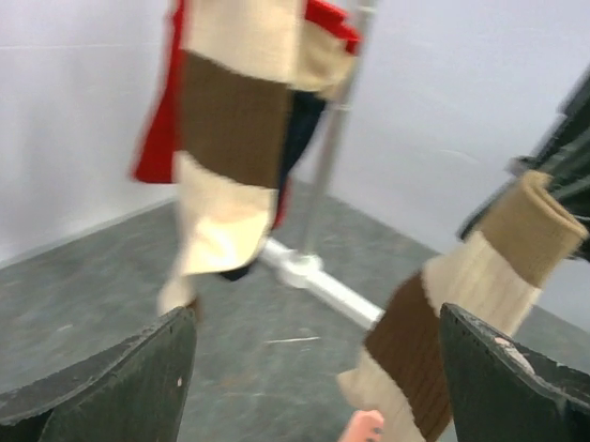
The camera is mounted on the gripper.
gripper lateral delta to the sock @ <486, 277>: 68 mm to the right.
the grey rack pole from gripper fingertips: 444 mm.
the sock @ <486, 277> offset from fingertips along pointing direction: 31 mm.
